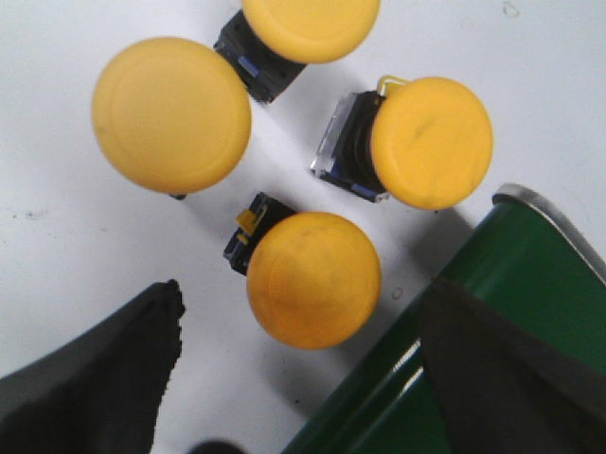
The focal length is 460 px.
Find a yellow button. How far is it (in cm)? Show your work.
Pixel: (171, 104)
Edges: (93, 115), (250, 115)
Size in pixels = 250 - 93 = 157 px
Real size ~ 3.8 cm
Depth = focal length * real size / size in pixels = 460 * 3.8 / 157 = 11.1 cm
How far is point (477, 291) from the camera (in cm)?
14.7
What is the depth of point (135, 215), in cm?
18.7
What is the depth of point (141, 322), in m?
0.096
